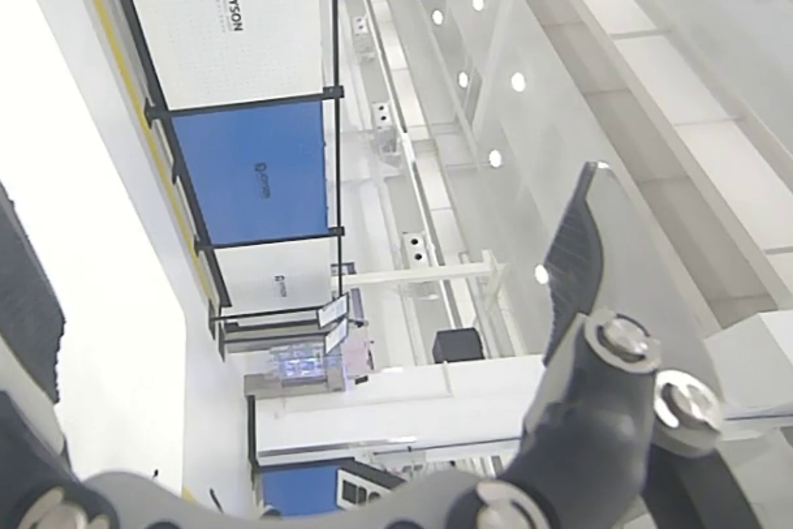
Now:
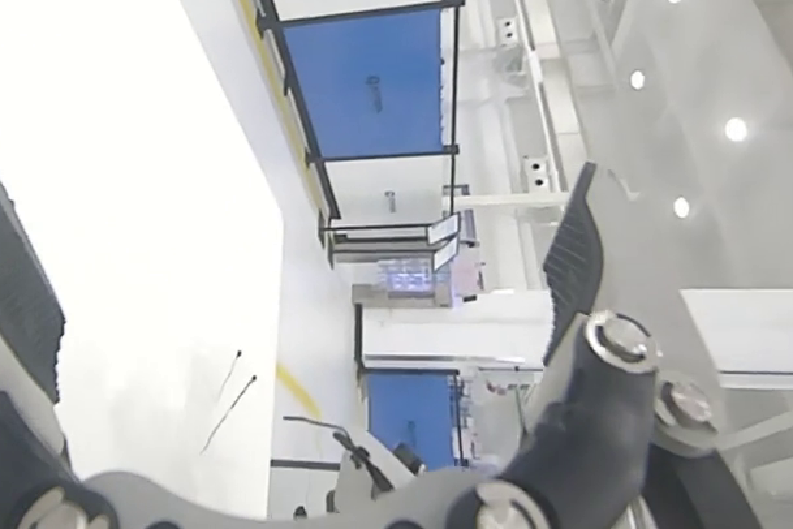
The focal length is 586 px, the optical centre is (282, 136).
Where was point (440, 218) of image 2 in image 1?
[330, 299]
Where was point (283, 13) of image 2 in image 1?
[172, 104]
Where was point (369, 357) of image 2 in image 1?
[263, 453]
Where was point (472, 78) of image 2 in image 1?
[352, 159]
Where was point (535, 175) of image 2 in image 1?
[414, 250]
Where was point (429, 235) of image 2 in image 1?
[319, 317]
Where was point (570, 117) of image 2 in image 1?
[442, 194]
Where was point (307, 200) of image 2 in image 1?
[198, 289]
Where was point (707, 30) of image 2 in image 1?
[547, 115]
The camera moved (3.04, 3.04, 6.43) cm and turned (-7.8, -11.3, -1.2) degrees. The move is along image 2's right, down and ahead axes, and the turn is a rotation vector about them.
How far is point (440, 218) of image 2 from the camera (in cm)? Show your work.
Same point in image 1: (330, 299)
Lens distortion: small
Without the rotation = (330, 299) rotated by (7.8, 11.3, 1.2) degrees = (444, 222)
Parallax in x = 444 - 440 = 4 px, too small to triangulate
Depth by eye: about 411.5 cm
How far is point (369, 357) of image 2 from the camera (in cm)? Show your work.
Same point in image 1: (263, 453)
Lens distortion: small
Without the rotation = (263, 453) rotated by (7.8, 11.3, 1.2) degrees = (372, 360)
Parallax in x = 372 - 369 = 3 px, too small to triangulate
Depth by eye: about 421.0 cm
